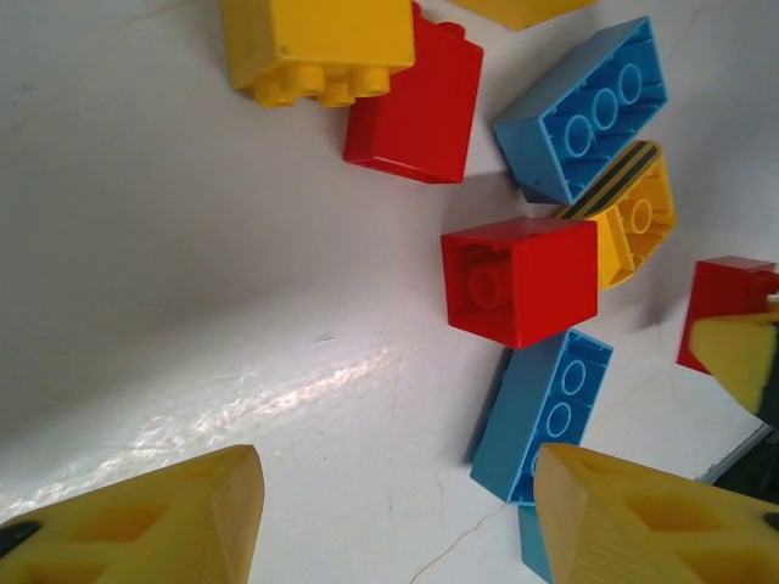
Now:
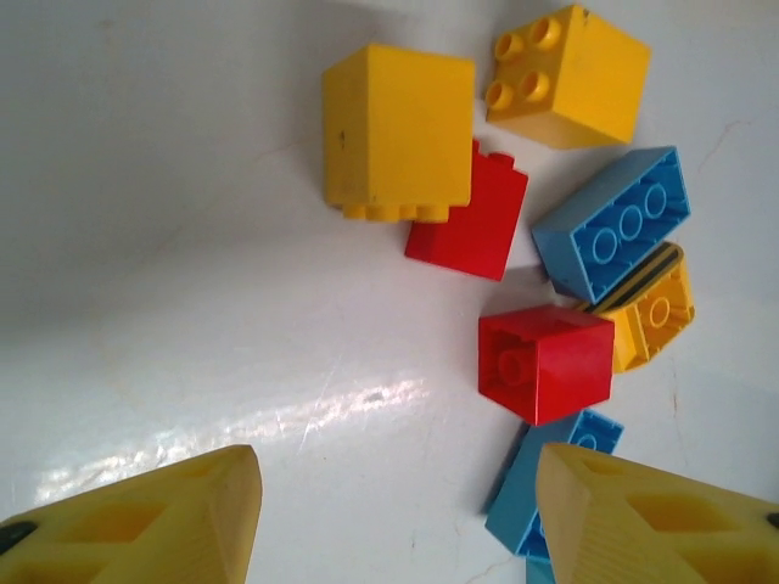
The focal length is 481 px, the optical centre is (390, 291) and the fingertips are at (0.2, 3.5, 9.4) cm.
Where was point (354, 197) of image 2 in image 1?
[261, 58]
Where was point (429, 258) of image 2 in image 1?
[371, 151]
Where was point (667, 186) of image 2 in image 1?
[641, 67]
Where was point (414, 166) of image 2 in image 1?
[335, 7]
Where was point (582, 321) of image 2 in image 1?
[562, 225]
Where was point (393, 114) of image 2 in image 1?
out of view
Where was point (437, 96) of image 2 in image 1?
out of view
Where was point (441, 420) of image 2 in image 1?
[408, 359]
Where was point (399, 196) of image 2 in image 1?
[319, 50]
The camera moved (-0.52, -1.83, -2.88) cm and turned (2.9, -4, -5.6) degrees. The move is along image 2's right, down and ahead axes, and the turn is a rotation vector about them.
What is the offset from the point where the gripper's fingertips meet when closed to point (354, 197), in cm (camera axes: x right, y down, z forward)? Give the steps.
Match in image 1: (261, 58)
Lens distortion: small
Corrected for the turn = (261, 58) rotated by (-2.9, 4, 5.6) degrees = (320, 81)
Parallax in y = 81 - 197 = -116 px
Pixels from centre = 81 - 291 = -210 px
Depth = (focal length * move down - pixels from centre * move ahead) / parallax = (481 * (-1.83) - (-210) * (-2.88)) / (-116) = (-880.23 - 604.8) / (-116) = -1485.03 / (-116) = 12.8 cm
Right of the camera = (x - centre x) * depth / focal length = (354 - 390) * 12.8 / 481 = -1.0 cm
Down from the camera = (y - centre y) * depth / focal length = (197 - 291) * 12.8 / 481 = -2.5 cm
Offset = (right, down, depth) - fingertips = (-1.0, -2.5, 12.8) - (0.2, 3.5, 9.4) = (-1.2, -6.0, 3.4) cm
Would the fingertips close on that exact spot? no
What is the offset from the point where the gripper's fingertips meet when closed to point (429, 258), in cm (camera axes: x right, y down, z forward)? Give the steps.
Match in image 1: (371, 151)
Lens distortion: small
Corrected for the turn = (371, 151) rotated by (-2.9, 4, 5.6) degrees = (417, 177)
Parallax in y = 177 - 258 = -81 px
Pixels from centre = 177 - 291 = -114 px
Depth = (focal length * move down - pixels from centre * move ahead) / parallax = (481 * (-1.83) - (-114) * (-2.88)) / (-81) = (-880.23 - 328.32) / (-81) = -1208.55 / (-81) = 14.9 cm
Right of the camera = (x - centre x) * depth / focal length = (429 - 390) * 14.9 / 481 = 1.2 cm
Down from the camera = (y - centre y) * depth / focal length = (258 - 291) * 14.9 / 481 = -1.0 cm
Offset = (right, down, depth) - fingertips = (1.2, -1.0, 14.9) - (0.2, 3.5, 9.4) = (1.0, -4.5, 5.5) cm
Would the fingertips close on that exact spot? no
